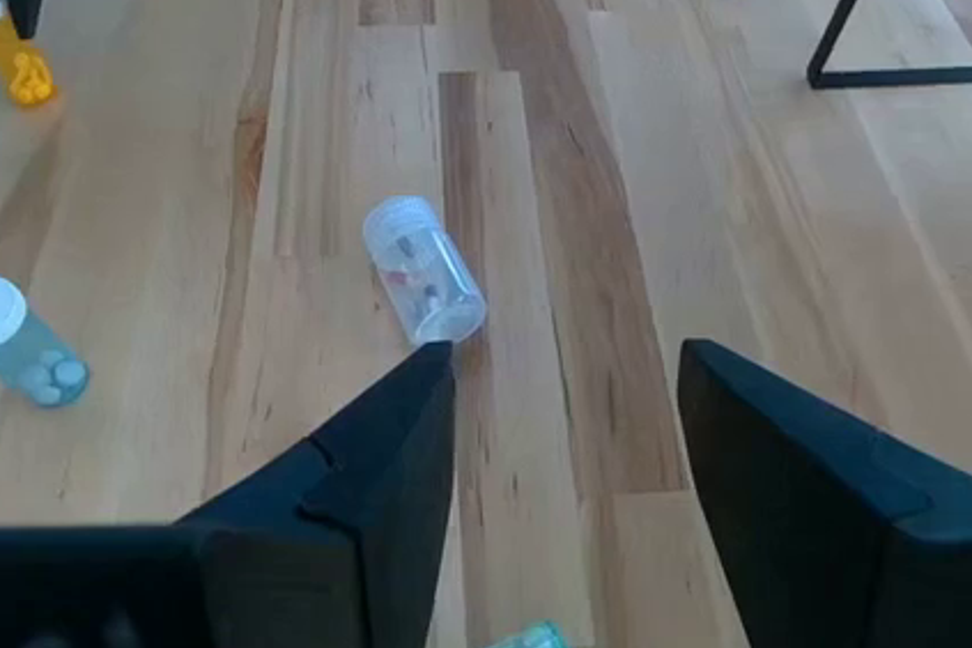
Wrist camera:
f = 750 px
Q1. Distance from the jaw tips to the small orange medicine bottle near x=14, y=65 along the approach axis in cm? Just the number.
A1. 26.8

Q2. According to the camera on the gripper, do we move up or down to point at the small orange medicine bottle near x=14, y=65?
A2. up

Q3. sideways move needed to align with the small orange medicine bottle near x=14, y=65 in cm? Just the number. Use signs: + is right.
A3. -25.1

